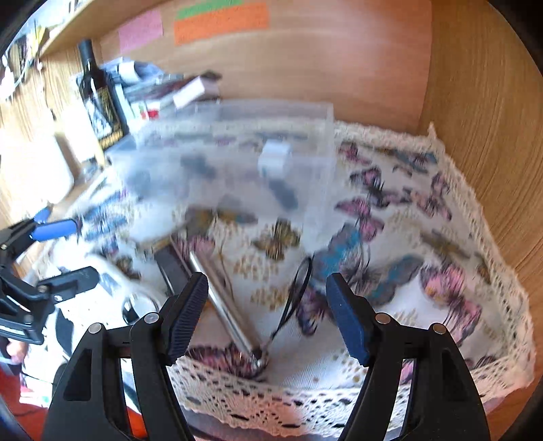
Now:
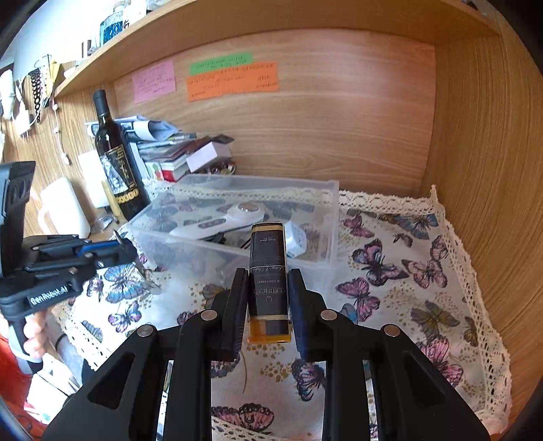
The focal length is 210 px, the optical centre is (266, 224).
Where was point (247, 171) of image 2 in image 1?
hidden
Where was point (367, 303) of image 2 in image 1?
[370, 225]
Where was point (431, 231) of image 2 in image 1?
[430, 168]
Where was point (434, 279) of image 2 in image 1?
[438, 210]
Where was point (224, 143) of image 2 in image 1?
[212, 80]
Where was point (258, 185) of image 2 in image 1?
[246, 112]
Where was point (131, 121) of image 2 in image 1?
[117, 64]
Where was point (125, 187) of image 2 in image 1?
[108, 129]
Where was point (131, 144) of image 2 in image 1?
[116, 88]
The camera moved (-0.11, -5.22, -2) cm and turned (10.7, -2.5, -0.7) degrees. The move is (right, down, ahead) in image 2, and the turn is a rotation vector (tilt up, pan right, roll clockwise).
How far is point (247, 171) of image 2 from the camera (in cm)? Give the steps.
Match in image 1: hidden, so can't triangulate
Estimated depth ≈ 46.7 cm
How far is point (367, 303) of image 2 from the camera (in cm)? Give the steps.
Match in image 1: (370, 225)
Lens distortion: too large to triangulate
Estimated depth ≈ 20.3 cm
